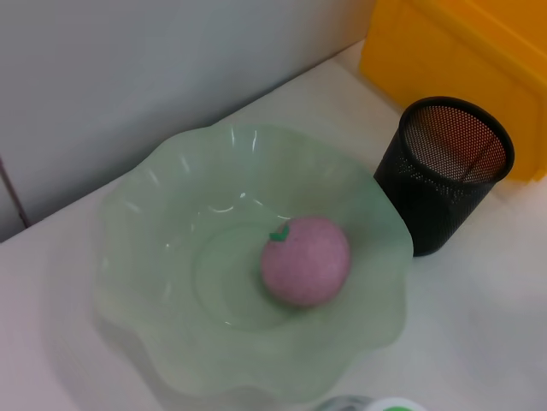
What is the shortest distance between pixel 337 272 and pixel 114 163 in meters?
0.215

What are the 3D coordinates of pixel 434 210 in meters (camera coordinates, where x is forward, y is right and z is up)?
(0.382, 0.122, -0.002)

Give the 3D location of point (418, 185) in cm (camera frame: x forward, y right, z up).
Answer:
(36.9, 10.6, 1.6)

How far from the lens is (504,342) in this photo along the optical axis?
1.320 ft

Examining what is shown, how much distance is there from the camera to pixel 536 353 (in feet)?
1.315

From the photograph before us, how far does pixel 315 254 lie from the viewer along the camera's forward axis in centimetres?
35.9

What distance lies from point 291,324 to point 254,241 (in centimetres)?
7.5

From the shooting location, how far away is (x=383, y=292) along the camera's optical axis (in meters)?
0.363

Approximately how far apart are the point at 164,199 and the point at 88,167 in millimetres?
81

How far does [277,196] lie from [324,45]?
0.199m

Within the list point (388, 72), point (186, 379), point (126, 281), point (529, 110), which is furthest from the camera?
point (388, 72)

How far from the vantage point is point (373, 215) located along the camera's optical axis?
15.67 inches

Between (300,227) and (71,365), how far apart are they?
0.180 metres

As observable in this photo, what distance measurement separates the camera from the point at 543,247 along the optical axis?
46.0cm

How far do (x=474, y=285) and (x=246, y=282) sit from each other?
18.7cm

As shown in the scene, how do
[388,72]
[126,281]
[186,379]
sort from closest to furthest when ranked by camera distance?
[186,379]
[126,281]
[388,72]

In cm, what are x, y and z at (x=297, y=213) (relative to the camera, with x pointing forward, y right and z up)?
(43.7, 2.5, -0.5)

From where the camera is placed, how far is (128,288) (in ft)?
1.153

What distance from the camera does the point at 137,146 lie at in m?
0.454

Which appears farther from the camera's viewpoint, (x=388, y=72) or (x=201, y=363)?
(x=388, y=72)

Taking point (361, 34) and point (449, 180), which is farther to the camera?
point (361, 34)

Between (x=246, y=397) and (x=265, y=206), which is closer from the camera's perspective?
(x=246, y=397)

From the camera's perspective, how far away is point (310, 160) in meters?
0.422
